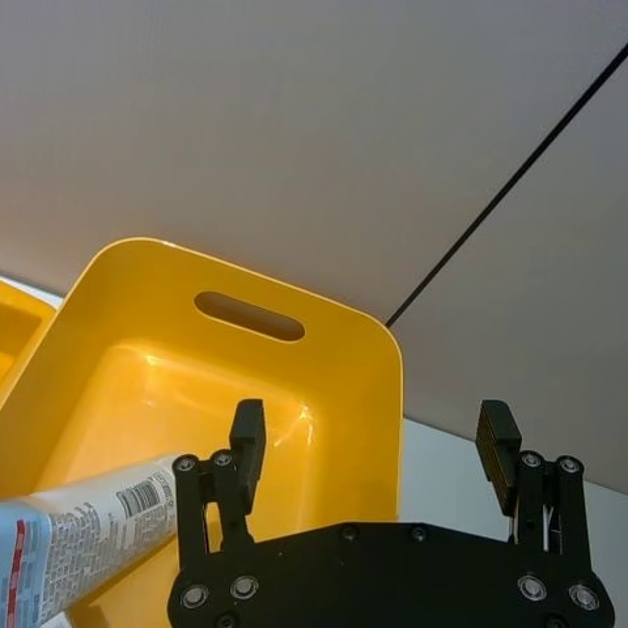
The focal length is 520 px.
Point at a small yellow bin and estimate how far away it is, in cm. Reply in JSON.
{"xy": [165, 334], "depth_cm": 38.7}
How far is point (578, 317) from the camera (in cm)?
32.6
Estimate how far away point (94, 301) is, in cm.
31.5
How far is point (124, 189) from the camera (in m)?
0.31
